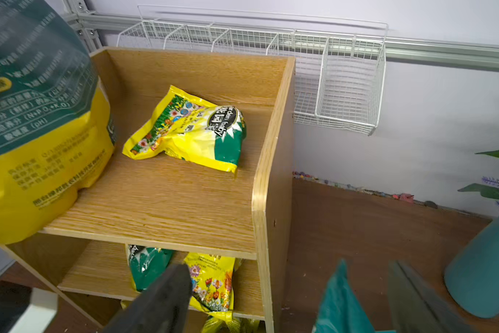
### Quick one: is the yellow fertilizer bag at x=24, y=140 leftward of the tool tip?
yes

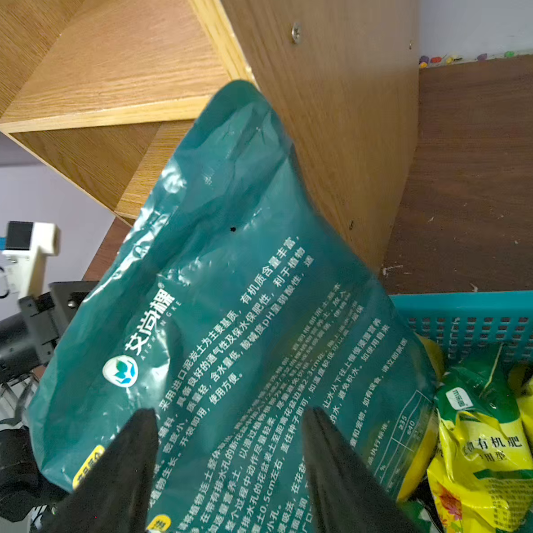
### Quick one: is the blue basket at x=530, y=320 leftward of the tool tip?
no

